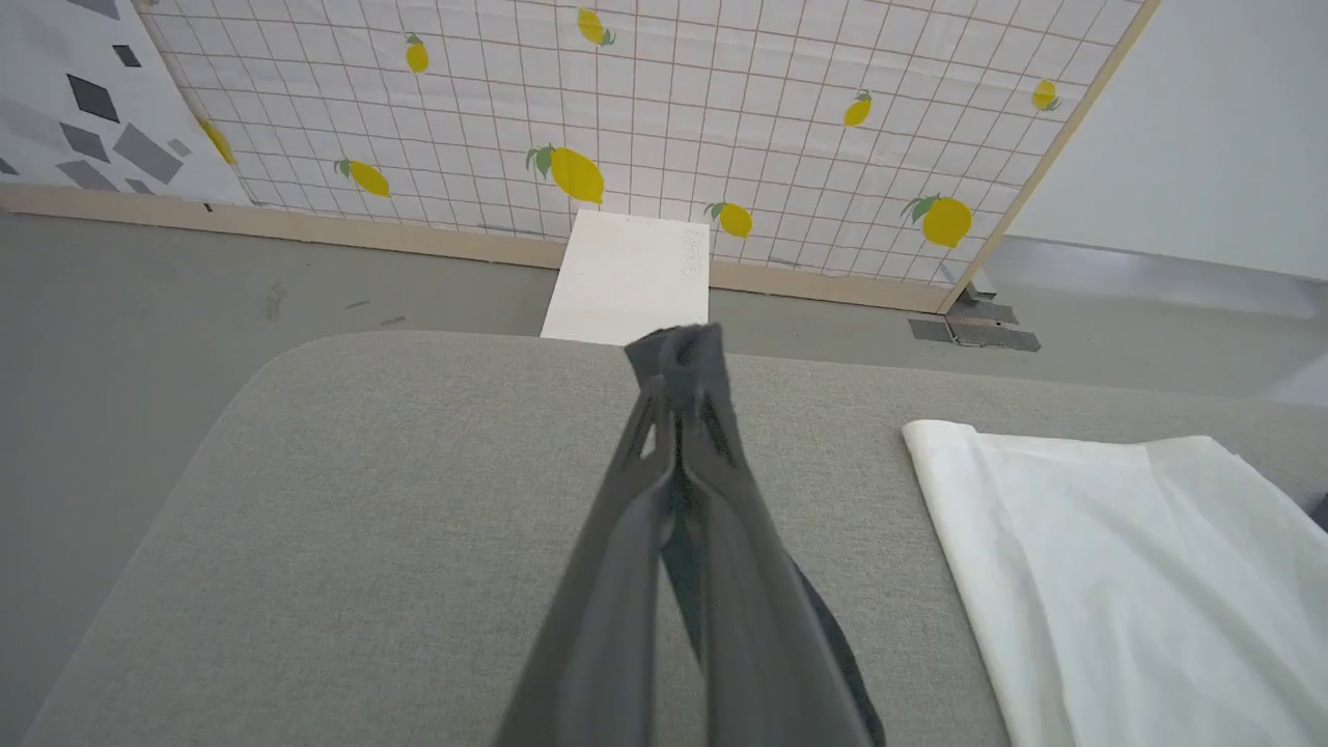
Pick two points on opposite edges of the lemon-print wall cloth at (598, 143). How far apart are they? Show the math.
True span ≈ 126.8 cm
Opposite edges: (229, 143), (1051, 143)
Apparent span = 1051 - 229 = 822 px
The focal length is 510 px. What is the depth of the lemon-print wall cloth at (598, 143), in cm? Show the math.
Distance from the camera = focal length · true span / apparent span = 510 · 126.8 / 822 = 78.7 cm
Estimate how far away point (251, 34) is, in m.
0.67
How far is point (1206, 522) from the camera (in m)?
0.33
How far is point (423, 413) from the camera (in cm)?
35.0
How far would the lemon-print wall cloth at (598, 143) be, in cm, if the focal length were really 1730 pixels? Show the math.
Distance from the camera = focal length · true span / apparent span = 1730 · 126.8 / 822 = 266.9 cm
